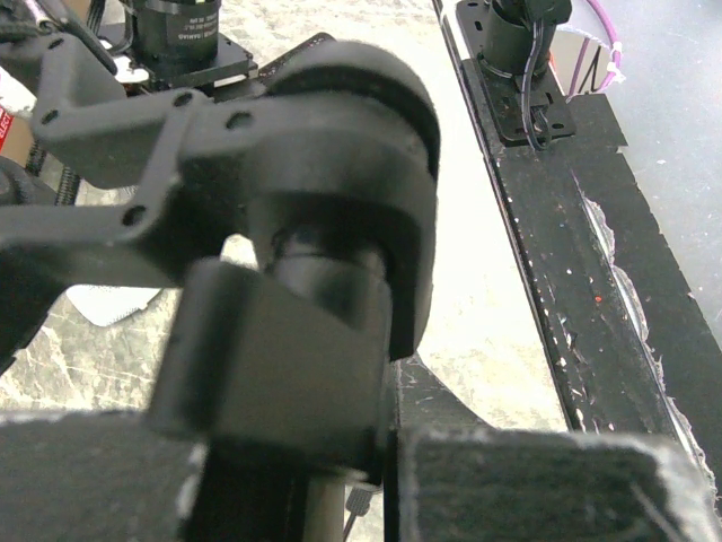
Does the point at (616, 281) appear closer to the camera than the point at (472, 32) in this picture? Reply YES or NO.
YES

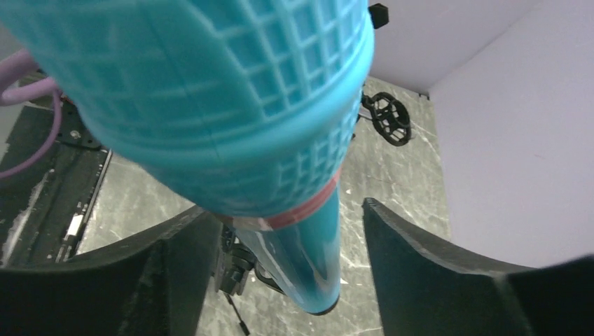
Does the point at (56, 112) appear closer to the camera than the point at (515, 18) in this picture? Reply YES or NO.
YES

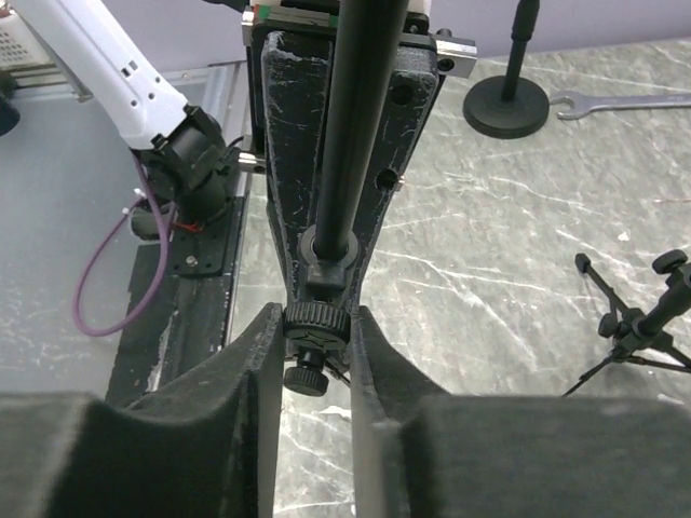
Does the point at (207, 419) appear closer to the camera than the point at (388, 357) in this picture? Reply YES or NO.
YES

